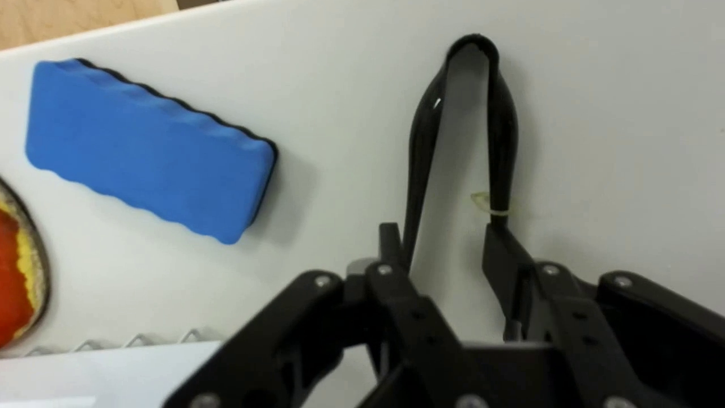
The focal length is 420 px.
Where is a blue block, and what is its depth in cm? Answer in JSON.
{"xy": [150, 148], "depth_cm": 18.8}
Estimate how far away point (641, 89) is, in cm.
18.0
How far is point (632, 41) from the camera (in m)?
0.17
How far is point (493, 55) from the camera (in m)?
0.17
